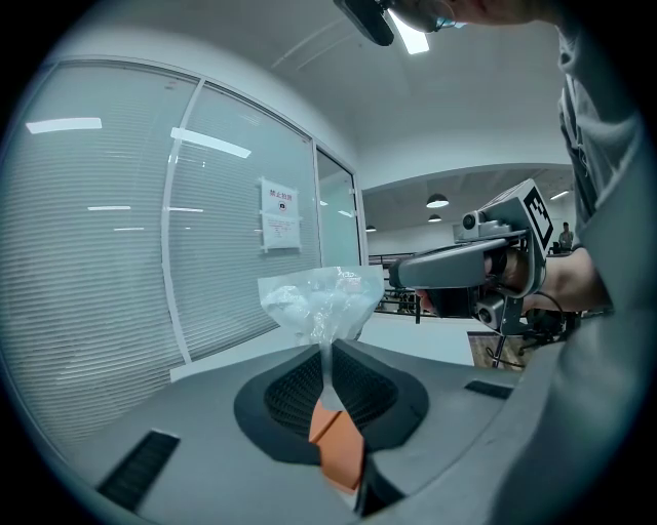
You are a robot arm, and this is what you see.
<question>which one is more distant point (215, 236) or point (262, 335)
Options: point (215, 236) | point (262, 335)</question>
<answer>point (262, 335)</answer>
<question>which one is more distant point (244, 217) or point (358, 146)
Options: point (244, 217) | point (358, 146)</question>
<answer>point (358, 146)</answer>
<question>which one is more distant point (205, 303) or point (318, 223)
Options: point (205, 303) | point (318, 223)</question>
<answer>point (318, 223)</answer>
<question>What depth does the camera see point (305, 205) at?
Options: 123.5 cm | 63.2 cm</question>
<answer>123.5 cm</answer>
